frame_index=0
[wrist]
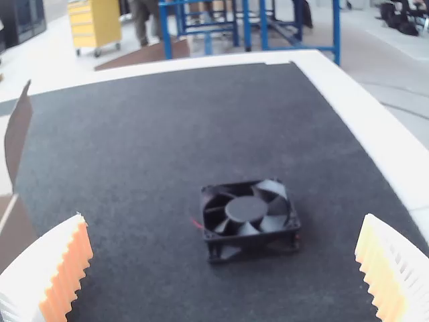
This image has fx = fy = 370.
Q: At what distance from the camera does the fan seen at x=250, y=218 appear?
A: 0.363 m from the camera.
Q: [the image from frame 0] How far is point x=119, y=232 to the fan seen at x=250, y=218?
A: I'd say 0.154 m.
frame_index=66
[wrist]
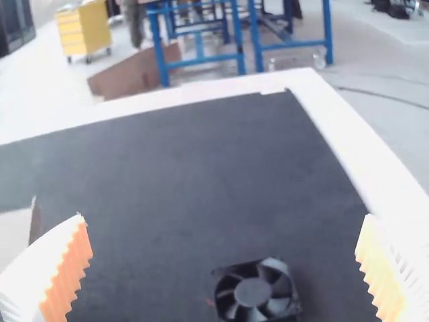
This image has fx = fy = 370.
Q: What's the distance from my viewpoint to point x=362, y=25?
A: Close to 5.134 m.
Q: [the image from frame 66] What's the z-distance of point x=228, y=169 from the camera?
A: 0.670 m, roughly.
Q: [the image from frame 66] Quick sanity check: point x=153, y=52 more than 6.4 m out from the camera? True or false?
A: False.
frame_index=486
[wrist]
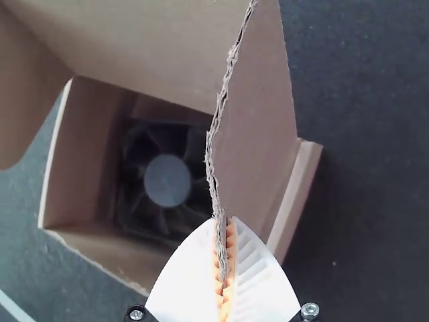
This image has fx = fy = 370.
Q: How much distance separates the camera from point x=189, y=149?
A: 0.300 m from the camera.
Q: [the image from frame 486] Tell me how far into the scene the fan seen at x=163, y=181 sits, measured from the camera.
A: Somewhere near 0.306 m.
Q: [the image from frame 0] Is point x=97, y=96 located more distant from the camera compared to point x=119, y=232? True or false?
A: True.
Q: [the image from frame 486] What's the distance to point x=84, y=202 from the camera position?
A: Point x=84, y=202 sits about 0.301 m away.
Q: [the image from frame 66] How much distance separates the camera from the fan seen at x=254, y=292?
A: I'd say 0.399 m.
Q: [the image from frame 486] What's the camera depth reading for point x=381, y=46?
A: 0.252 m or so.
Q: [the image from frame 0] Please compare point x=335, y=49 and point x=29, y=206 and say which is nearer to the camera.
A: Closer: point x=29, y=206
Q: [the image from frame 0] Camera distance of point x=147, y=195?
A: Estimated at 0.466 m.
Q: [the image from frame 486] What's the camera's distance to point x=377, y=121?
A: It's about 0.255 m away.
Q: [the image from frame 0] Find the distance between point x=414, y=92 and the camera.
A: Roughly 3.054 m.
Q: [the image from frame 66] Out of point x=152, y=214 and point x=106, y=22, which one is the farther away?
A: Farther: point x=106, y=22
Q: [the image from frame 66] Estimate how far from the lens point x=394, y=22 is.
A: That's 5.299 m.
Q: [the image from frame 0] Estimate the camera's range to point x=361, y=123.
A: 0.627 m.
